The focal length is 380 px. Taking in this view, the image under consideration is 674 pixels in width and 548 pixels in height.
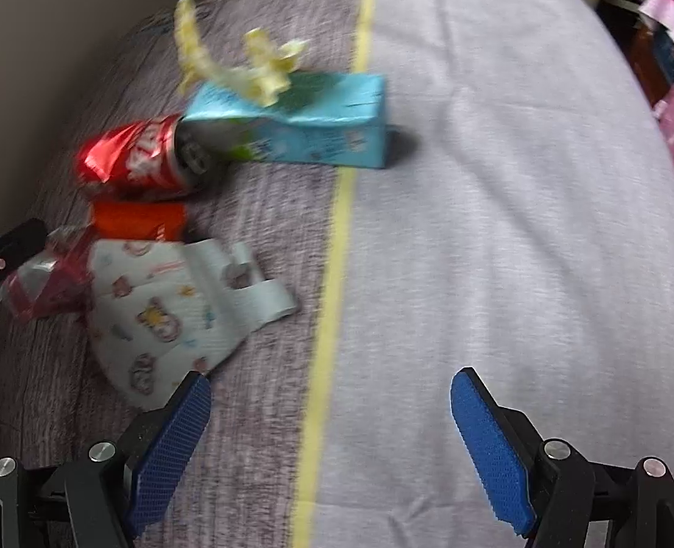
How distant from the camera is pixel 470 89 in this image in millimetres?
237

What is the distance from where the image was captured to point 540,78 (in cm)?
23.4

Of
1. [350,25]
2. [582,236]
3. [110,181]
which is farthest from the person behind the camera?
[350,25]

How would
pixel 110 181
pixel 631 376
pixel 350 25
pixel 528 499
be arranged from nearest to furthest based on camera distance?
pixel 528 499
pixel 631 376
pixel 110 181
pixel 350 25

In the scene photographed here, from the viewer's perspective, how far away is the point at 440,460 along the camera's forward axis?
0.17 m

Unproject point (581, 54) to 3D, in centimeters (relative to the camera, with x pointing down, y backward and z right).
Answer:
(-19.6, -23.9, 21.9)

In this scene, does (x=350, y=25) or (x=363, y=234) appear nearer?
(x=363, y=234)

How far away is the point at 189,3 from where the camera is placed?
13.9 cm

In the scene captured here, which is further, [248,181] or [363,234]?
[248,181]

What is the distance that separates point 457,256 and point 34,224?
0.23 meters

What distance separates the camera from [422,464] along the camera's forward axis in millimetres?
166

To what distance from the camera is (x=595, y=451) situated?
149 millimetres

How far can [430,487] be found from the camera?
0.526ft

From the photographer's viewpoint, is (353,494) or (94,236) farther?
(94,236)

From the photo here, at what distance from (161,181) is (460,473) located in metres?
0.24

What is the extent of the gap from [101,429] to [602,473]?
0.27 metres

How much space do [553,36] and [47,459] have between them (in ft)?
1.83

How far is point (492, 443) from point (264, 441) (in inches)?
5.32

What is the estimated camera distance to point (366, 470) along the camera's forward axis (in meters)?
0.17

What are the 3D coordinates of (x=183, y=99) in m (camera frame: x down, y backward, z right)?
(-0.156, -0.287, -0.136)

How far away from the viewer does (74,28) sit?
0.36m

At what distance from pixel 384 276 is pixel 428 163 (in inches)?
3.09

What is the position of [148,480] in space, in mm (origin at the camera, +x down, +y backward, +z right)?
(45, -64, -41)
